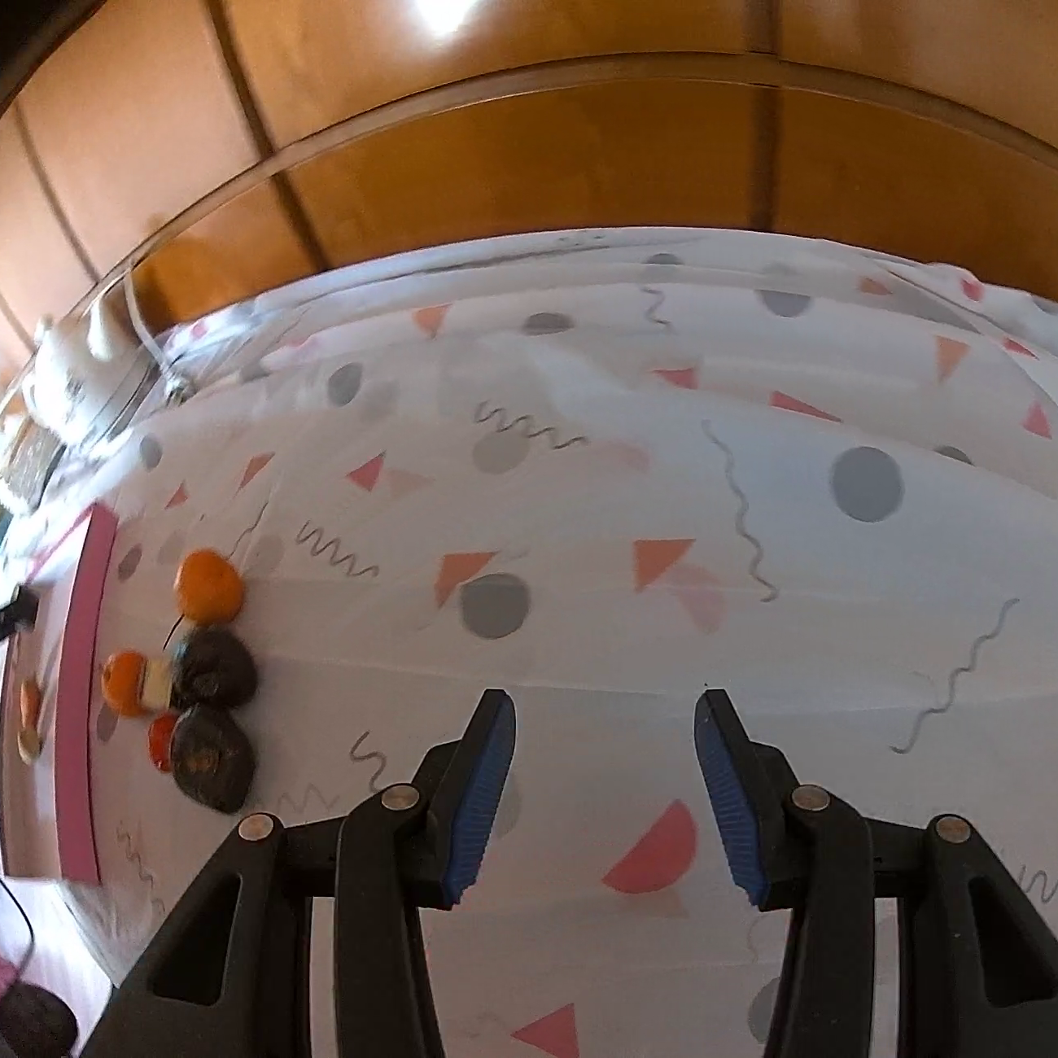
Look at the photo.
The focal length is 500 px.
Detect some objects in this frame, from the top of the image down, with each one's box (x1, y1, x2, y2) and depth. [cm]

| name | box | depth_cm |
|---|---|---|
| orange fruit | [174, 549, 244, 625] | 19.6 |
| dark round fruit | [173, 626, 258, 710] | 17.4 |
| dark round fruit | [170, 706, 256, 813] | 15.7 |

